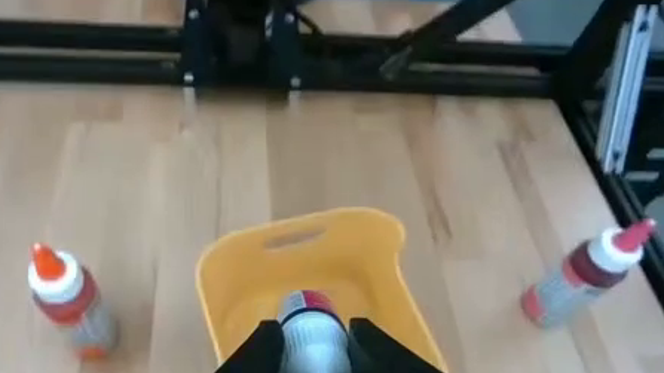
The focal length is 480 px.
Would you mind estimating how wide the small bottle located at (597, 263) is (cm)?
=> ~3.4cm
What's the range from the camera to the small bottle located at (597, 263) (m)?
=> ~0.320m
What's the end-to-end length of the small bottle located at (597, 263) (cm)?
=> ~11.5cm
